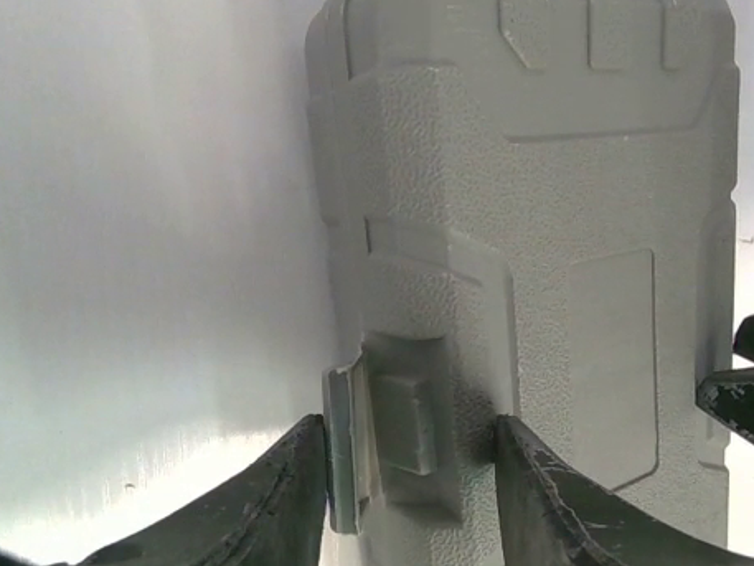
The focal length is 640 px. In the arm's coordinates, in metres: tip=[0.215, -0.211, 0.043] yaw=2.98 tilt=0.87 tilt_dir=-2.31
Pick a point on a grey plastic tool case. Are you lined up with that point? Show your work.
Grey plastic tool case: at (525, 121)
Where the gripper would land if lowered vertically: (409, 432)
Offset right in the picture ≈ 0.024 m
Offset up in the picture ≈ 0.069 m
Picture right, in the arm's axes = (cos(yaw), sin(yaw)) = (cos(2.98), sin(2.98)) = (-0.987, 0.161)
Picture up, in the arm's axes = (-sin(yaw), cos(yaw)) = (-0.161, -0.987)
Move = offset right × picture right + offset up × picture up = 0.024 × (-0.987, 0.161) + 0.069 × (-0.161, -0.987) = (-0.035, -0.064) m
Goal = tip + move = (0.215, -0.211) + (-0.035, -0.064) = (0.180, -0.275) m
Distance to move = √((-0.035)² + (-0.064)²) = 0.073 m
Lined up (within 0.02 m)? 0.073 ≥ 0.02, so no
